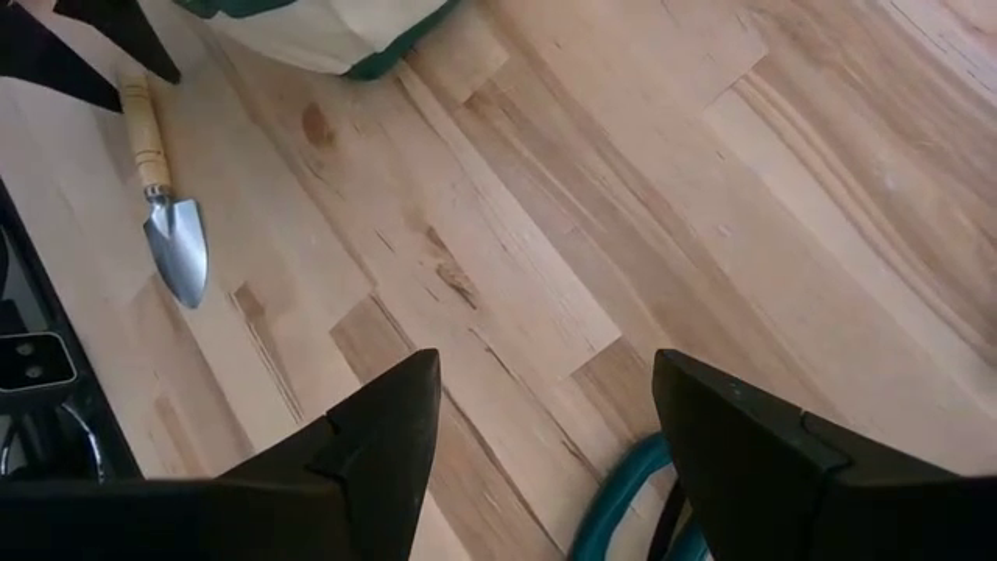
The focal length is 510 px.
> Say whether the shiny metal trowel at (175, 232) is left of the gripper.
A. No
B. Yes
B
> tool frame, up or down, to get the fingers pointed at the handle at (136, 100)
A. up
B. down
A
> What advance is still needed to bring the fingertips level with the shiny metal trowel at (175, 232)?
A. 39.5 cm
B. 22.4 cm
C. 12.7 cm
B
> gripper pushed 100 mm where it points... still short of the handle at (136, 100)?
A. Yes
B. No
A
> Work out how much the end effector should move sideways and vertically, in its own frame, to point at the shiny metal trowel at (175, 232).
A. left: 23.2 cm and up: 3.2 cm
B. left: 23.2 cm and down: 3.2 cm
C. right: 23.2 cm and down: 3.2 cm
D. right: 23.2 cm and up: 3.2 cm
B
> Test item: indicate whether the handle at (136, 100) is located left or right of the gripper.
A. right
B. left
B
